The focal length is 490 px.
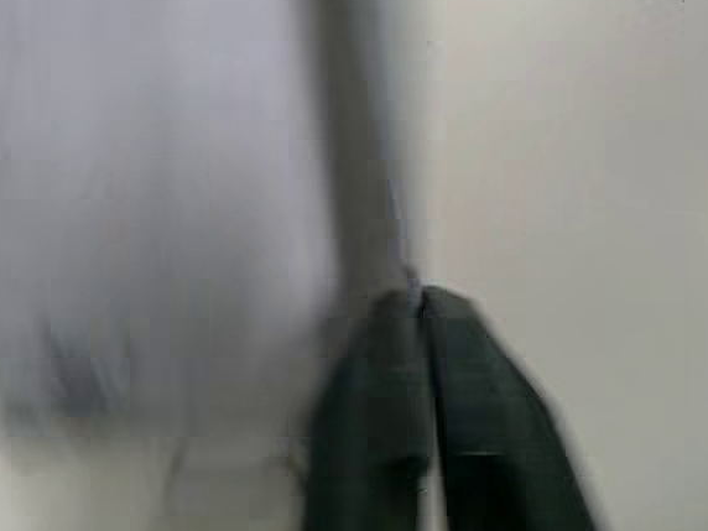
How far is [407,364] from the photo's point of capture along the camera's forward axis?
0.070 meters

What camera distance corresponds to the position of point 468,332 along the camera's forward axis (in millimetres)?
74

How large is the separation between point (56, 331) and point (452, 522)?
3.77 inches

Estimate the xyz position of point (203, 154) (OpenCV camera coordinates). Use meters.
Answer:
(-0.032, -0.024, 0.104)

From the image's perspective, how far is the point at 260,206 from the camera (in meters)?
0.103

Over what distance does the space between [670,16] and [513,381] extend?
3.88 inches

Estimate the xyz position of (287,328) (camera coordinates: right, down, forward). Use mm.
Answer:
(-14, 13, 102)

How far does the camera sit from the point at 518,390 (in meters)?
0.065

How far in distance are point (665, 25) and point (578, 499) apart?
0.108 m

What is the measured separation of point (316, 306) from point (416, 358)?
0.036 m

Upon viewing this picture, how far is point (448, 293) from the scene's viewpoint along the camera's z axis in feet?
0.284

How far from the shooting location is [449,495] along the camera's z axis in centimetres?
6.4

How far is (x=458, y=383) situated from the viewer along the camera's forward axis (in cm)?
6.7

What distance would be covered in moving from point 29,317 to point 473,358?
0.101 metres

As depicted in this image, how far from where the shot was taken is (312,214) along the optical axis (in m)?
0.104

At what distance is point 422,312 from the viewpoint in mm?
84

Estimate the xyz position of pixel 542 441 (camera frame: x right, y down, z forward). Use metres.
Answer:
(0.024, 0.022, 0.061)
